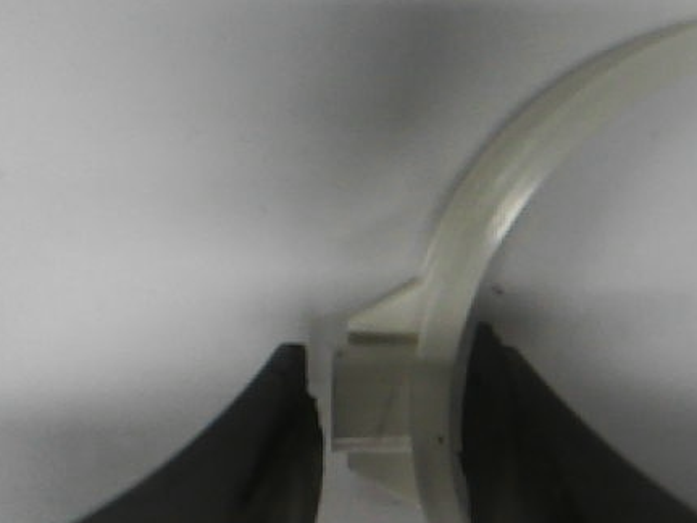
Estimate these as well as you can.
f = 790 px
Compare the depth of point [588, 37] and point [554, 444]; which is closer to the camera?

That's point [554, 444].

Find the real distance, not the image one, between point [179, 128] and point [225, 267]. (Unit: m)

~0.024 meters

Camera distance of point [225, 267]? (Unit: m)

Estimated at 0.133 meters.

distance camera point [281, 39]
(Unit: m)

The camera is 0.126 meters from point [281, 39].

